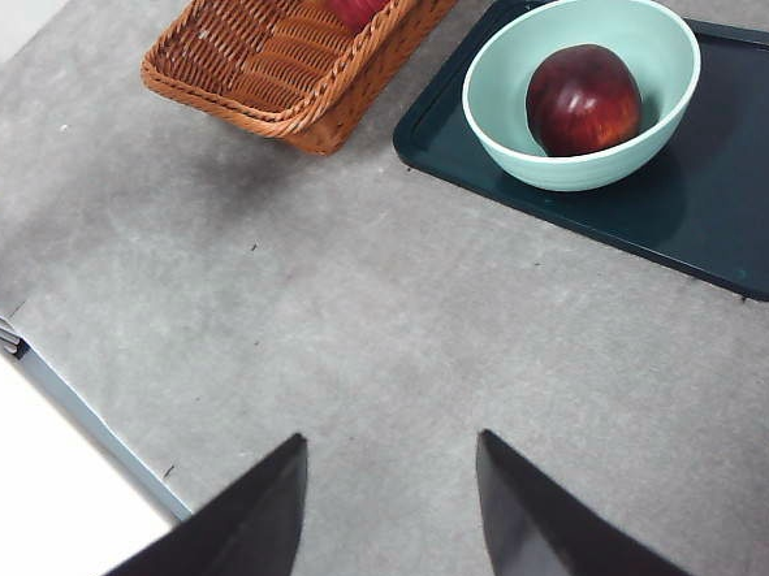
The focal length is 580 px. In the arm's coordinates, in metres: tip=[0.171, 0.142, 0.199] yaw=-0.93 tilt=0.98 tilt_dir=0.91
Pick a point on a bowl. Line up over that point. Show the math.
Bowl: pixel (657, 46)
Spot straight below the gripper: (533, 572)
Error right in the image: about 0.107 m
Error up in the image: about 0.251 m
Image right, in the arm's axes = (cos(yaw), sin(yaw)) = (cos(-0.93), sin(-0.93)) = (0.598, -0.802)
Image up, in the arm's axes = (-sin(yaw), cos(yaw)) = (0.802, 0.598)
Move = error right * image right + error up * image up = 0.107 * (0.598, -0.802) + 0.251 * (0.802, 0.598) = (0.265, 0.064) m
New position = tip + move = (0.171, 0.142) + (0.265, 0.064) = (0.436, 0.206) m
Distance to move = sqrt(0.265^2 + 0.064^2) = 0.273 m
Lined up before moving (within 0.02 m)? 0.273 >= 0.02, so no
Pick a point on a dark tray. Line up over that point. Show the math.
Dark tray: pixel (707, 211)
Spot straight below the gripper: (533, 572)
Error right in the image: about 0.115 m
Error up in the image: about 0.170 m
Image right, in the arm's axes = (cos(yaw), sin(yaw)) = (cos(-0.93), sin(-0.93)) = (0.598, -0.802)
Image up, in the arm's axes = (-sin(yaw), cos(yaw)) = (0.802, 0.598)
Move = error right * image right + error up * image up = 0.115 * (0.598, -0.802) + 0.170 * (0.802, 0.598) = (0.205, 0.009) m
New position = tip + move = (0.171, 0.142) + (0.205, 0.009) = (0.376, 0.151) m
Distance to move = sqrt(0.205^2 + 0.009^2) = 0.205 m
Lined up before moving (within 0.02 m)? 0.205 >= 0.02, so no
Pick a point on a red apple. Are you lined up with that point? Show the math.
Red apple: pixel (582, 98)
Spot straight below the gripper: (533, 572)
Error right in the image: about 0.063 m
Error up in the image: about 0.212 m
Image right, in the arm's axes = (cos(yaw), sin(yaw)) = (cos(-0.93), sin(-0.93)) = (0.598, -0.802)
Image up, in the arm's axes = (-sin(yaw), cos(yaw)) = (0.802, 0.598)
Move = error right * image right + error up * image up = 0.063 * (0.598, -0.802) + 0.212 * (0.802, 0.598) = (0.208, 0.076) m
New position = tip + move = (0.171, 0.142) + (0.208, 0.076) = (0.379, 0.218) m
Distance to move = sqrt(0.208^2 + 0.076^2) = 0.221 m
Lined up (within 0.02 m)? 0.221 >= 0.02, so no
